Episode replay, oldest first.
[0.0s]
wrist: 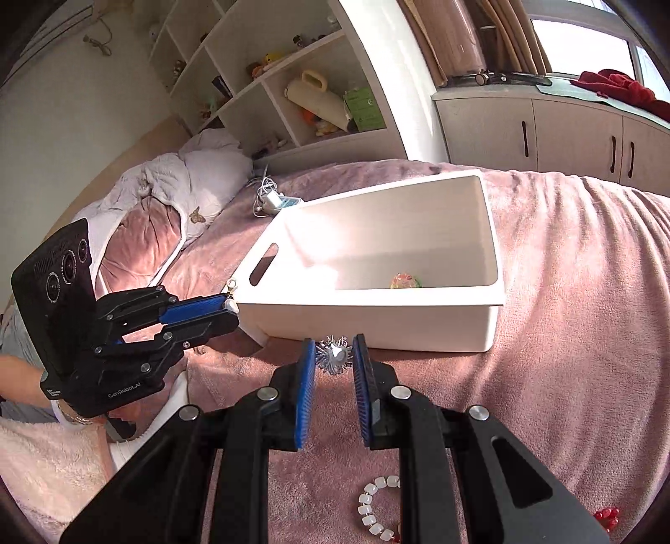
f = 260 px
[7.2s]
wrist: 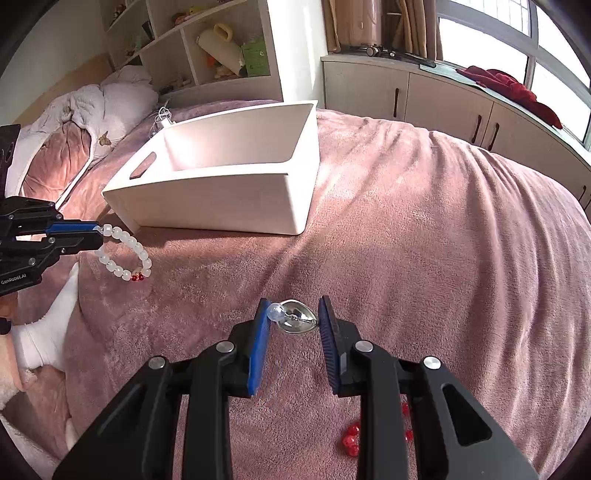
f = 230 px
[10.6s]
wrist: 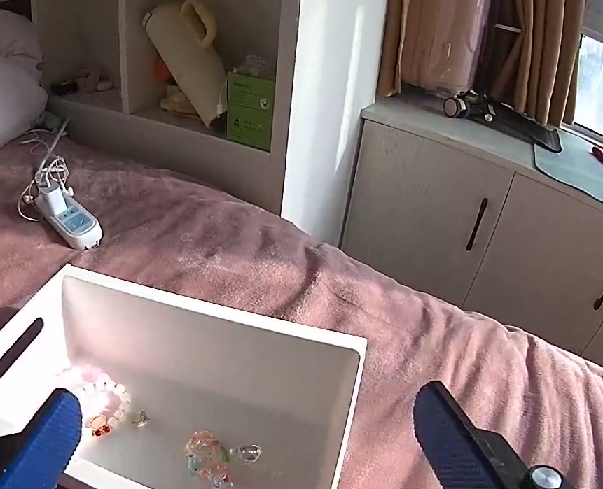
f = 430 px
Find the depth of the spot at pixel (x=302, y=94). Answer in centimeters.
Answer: ~65 centimetres.
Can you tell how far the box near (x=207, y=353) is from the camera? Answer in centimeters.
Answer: ~36 centimetres.
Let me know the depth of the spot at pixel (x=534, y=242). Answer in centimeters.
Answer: ~85 centimetres.
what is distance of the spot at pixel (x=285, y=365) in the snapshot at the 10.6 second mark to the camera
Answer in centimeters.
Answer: ~35 centimetres.
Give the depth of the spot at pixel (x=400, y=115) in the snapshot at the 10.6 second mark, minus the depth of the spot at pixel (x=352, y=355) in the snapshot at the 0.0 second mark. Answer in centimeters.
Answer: 83 centimetres.
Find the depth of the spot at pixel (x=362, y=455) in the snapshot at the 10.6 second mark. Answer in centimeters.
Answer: ~34 centimetres.
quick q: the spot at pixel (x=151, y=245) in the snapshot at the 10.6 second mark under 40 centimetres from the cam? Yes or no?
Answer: No.
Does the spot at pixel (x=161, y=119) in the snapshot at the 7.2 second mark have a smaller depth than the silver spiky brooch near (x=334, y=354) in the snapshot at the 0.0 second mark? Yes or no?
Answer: No.
